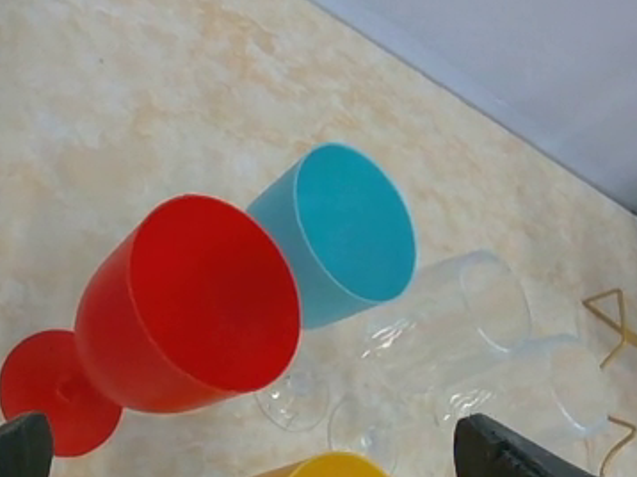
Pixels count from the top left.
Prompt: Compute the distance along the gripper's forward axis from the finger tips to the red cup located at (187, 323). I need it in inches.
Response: Something like 5.5 in.

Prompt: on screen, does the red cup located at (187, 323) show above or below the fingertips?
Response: The red cup located at (187, 323) appears above the fingertips in the photo.

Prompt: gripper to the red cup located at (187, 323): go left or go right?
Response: Should be left.

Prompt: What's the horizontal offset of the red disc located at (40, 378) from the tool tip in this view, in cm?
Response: My estimate is 12.0 cm to the left.

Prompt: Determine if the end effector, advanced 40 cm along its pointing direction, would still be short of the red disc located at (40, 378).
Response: Nope.

